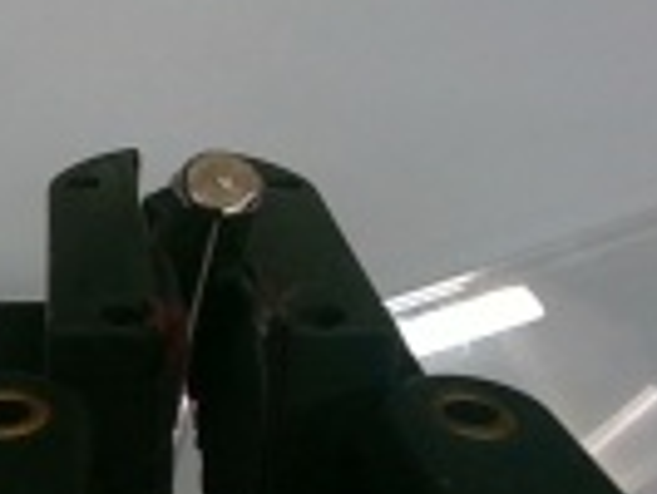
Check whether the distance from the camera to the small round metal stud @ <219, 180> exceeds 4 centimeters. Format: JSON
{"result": true}
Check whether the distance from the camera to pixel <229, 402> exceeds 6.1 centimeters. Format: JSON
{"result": true}
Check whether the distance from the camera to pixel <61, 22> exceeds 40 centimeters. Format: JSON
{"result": false}
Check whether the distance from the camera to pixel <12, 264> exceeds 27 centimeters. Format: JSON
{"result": false}
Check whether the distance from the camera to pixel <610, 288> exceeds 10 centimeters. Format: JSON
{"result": true}
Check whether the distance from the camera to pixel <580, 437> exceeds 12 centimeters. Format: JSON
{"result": true}
